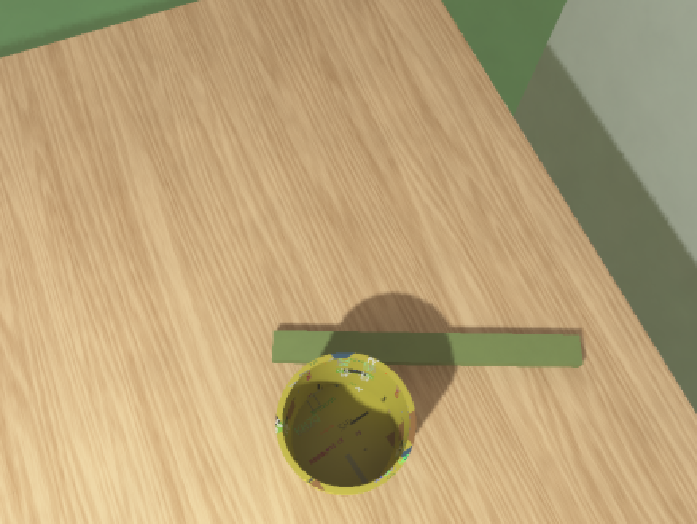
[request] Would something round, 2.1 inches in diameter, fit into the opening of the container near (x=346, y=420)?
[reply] Yes
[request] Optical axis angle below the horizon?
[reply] 66°
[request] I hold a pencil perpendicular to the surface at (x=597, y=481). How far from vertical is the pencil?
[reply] 0°
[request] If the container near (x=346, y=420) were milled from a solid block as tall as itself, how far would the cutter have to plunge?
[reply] 3.2 inches
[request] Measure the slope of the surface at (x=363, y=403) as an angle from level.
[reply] 0°
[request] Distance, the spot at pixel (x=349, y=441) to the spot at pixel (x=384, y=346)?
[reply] 3.4 inches
